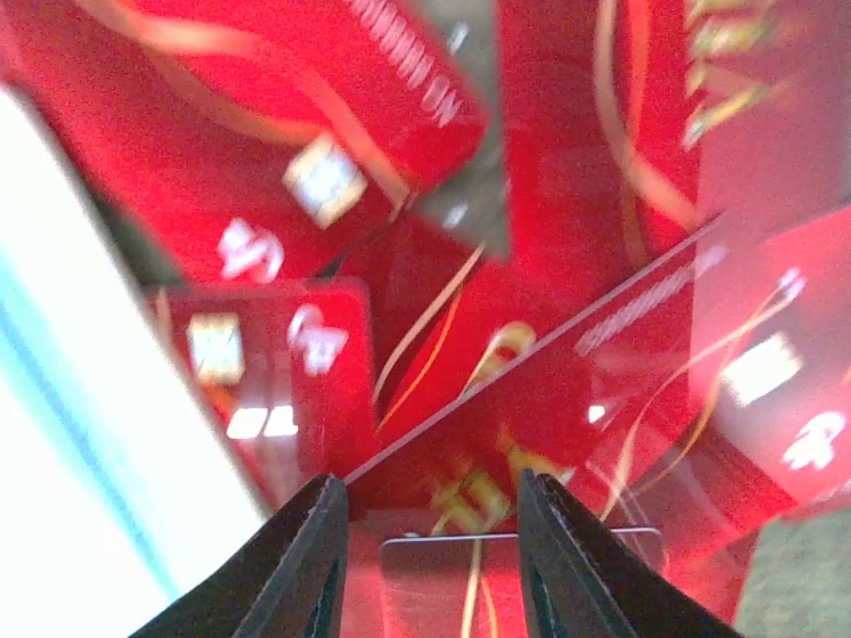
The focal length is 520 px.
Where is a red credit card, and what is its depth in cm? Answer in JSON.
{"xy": [275, 359], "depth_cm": 9.1}
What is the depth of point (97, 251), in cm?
8.5
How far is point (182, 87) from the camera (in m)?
0.08
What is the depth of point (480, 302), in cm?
8.8
